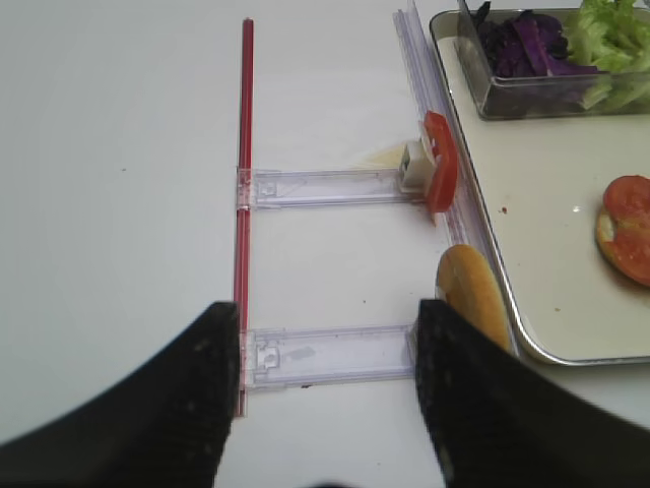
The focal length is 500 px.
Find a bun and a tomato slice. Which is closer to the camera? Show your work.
Bun: pixel (465, 279), depth ≈ 27.3 cm
Tomato slice: pixel (441, 193), depth ≈ 36.2 cm
Depths: 27.3 < 36.2
Closer to the camera: bun
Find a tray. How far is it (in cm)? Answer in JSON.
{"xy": [542, 172], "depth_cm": 42.5}
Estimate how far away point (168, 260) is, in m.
0.371
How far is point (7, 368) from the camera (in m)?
0.325
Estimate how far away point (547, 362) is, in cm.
32.2
